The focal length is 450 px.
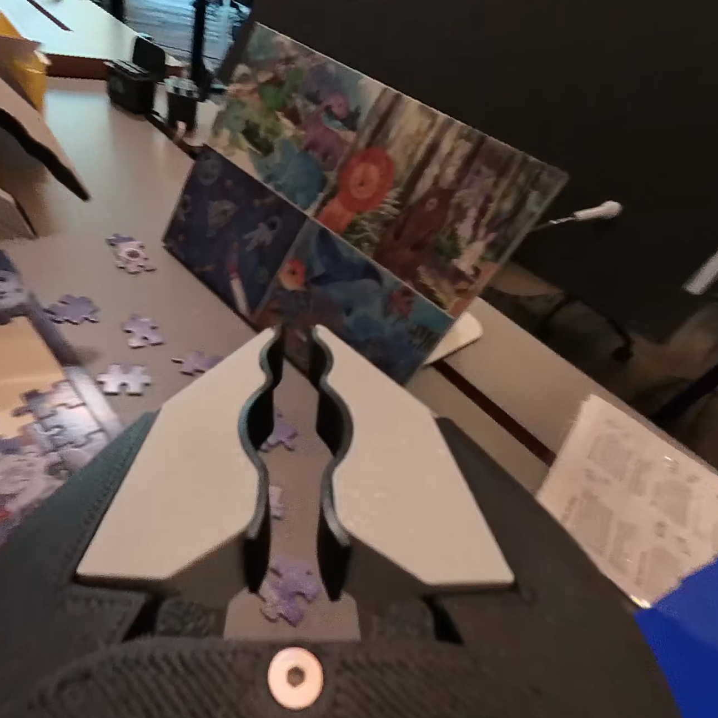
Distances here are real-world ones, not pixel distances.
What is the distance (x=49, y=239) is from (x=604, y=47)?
0.471 m

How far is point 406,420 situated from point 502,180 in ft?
0.884

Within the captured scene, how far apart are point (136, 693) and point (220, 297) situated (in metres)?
0.413

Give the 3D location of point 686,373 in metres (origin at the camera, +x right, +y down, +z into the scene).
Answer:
(1.465, 0.072, 2.274)

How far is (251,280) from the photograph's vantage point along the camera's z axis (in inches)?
16.11

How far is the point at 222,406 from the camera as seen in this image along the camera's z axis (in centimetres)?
9.3

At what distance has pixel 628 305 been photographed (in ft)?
1.045

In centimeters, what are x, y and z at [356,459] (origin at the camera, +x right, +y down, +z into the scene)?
(-0.1, 1.9, 8.4)

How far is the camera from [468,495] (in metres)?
0.080

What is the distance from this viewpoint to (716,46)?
0.291 meters

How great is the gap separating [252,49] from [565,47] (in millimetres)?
252

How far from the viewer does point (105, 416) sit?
0.290 m

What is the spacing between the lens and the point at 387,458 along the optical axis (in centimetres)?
8.5

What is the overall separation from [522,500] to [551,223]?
280 millimetres

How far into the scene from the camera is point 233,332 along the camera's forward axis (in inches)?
15.70

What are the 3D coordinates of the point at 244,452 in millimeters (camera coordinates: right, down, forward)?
(-22, 18, 83)

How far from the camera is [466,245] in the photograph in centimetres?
32.8

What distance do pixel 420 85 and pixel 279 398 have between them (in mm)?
267
